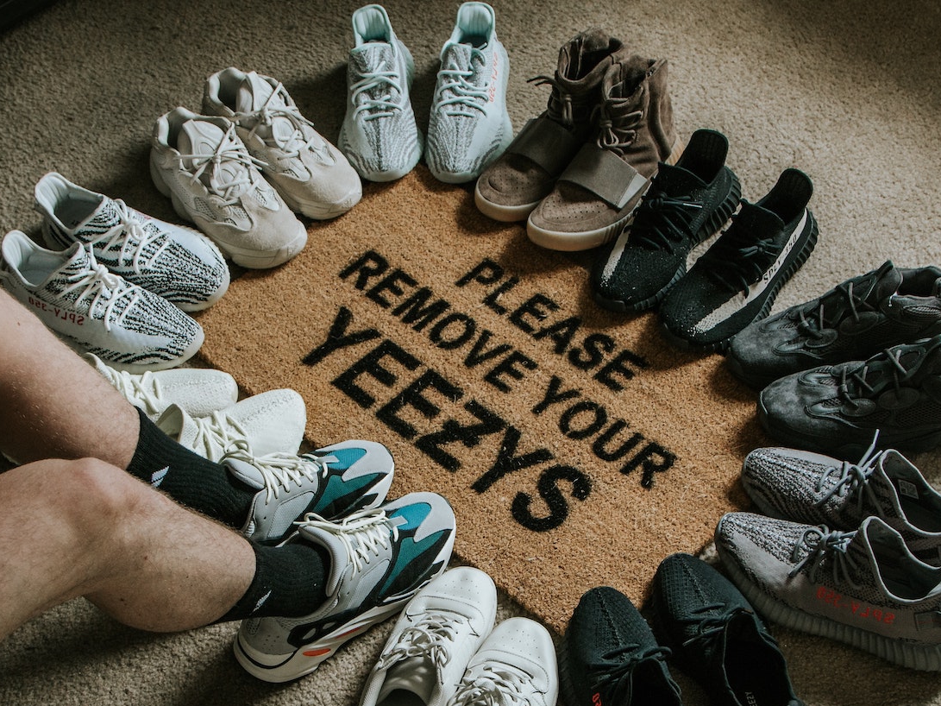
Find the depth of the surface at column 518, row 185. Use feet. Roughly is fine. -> 5
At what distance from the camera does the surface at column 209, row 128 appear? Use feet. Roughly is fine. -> 5
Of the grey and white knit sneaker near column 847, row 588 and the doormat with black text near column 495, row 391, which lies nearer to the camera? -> grey and white knit sneaker
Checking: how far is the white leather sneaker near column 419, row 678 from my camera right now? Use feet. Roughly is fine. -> 4
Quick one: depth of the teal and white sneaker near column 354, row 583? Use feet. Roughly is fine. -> 4
